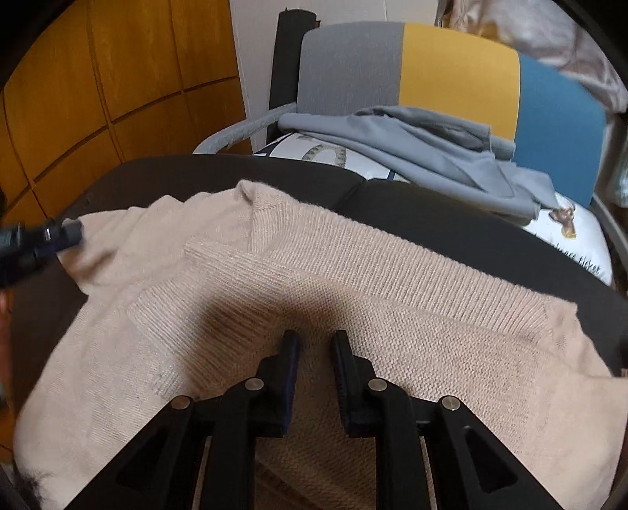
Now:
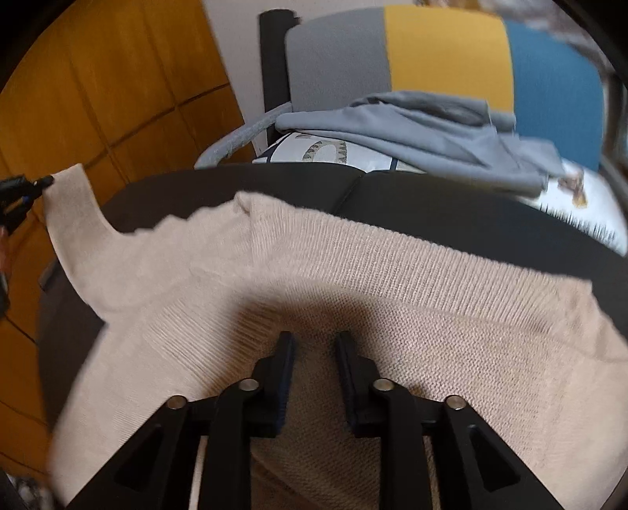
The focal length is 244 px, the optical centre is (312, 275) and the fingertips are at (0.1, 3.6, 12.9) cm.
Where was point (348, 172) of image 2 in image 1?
[350, 176]
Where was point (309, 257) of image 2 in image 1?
[311, 251]
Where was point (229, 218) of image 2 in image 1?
[229, 205]
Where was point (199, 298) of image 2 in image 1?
[192, 280]
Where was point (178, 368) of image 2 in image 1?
[163, 350]
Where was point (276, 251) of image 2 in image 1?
[277, 242]
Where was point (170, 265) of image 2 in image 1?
[162, 244]
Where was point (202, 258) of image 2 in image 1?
[198, 241]
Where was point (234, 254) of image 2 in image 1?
[233, 240]
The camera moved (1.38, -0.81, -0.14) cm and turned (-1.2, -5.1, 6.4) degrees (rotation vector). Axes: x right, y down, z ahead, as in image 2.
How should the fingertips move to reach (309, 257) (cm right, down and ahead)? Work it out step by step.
Same point in image 1: (311, 251)
Lens distortion: small
With the camera's turn undone = (311, 251) rotated by (1.2, 5.1, -6.4) degrees = (330, 245)
Parallax in x = 330 − 309 = 21 px
Pixels from centre = 330 − 312 = 18 px
Depth = (focal length × move right − pixels from centre × move ahead) ÷ parallax = (244 × 1.38 − 18 × (-0.14)) ÷ 21 = (336.72 − (-2.52)) ÷ 21 = 339.24 ÷ 21 = 16.2 cm
Right of the camera = (x − centre x) × depth ÷ focal length = (309 − 312) × 16.2 ÷ 244 = -0.2 cm
Down from the camera = (y − centre y) × depth ÷ focal length = (257 − 275) × 16.2 ÷ 244 = -1.2 cm
From the fingertips = (right, down, depth) − fingertips = (-0.2, -1.2, 16.2) − (0.1, 3.6, 12.9) = (-0.3, -4.8, 3.3) cm
Is that point where the fingertips would close? no
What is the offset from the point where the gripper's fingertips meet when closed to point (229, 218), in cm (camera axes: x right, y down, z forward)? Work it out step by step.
Same point in image 1: (229, 205)
Lens distortion: too large to triangulate
Estimated depth ≈ 23.2 cm
Right of the camera ≈ -8.5 cm
Down from the camera ≈ -5.8 cm
From the fingertips = (right, down, depth) − fingertips = (-8.5, -5.8, 23.2) − (0.1, 3.6, 12.9) = (-8.6, -9.4, 10.3) cm
Is that point where the fingertips would close? no
